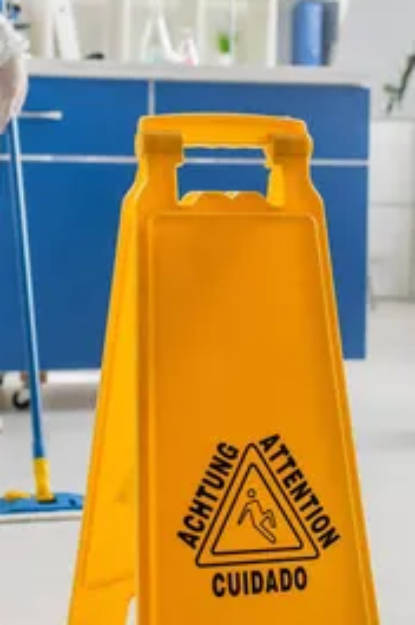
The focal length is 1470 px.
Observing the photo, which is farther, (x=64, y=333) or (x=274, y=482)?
(x=64, y=333)

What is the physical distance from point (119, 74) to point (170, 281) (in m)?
2.15

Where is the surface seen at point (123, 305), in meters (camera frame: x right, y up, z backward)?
(-0.08, 0.01, -1.45)

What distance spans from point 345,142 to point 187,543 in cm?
238

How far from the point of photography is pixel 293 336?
4.55ft

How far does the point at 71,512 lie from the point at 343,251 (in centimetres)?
152

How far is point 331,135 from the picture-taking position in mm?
3591

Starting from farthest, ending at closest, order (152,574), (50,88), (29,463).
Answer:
(50,88) → (29,463) → (152,574)

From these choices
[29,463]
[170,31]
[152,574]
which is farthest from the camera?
[170,31]

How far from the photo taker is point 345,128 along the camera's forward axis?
11.8 feet

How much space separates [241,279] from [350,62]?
15.8 ft

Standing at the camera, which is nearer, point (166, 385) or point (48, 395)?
point (166, 385)

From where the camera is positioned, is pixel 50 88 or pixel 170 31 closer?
pixel 50 88

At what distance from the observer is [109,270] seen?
350cm

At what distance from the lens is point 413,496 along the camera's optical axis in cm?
248

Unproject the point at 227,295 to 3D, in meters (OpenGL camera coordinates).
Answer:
(0.02, 0.02, -1.37)

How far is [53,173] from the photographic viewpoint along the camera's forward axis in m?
3.41

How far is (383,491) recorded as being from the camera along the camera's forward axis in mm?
2512

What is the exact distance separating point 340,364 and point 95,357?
2106 millimetres

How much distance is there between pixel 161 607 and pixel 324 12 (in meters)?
5.63

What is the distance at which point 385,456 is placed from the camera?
2860 mm

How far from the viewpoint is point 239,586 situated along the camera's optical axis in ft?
4.44

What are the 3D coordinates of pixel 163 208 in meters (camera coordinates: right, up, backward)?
(-0.04, 0.10, -1.36)
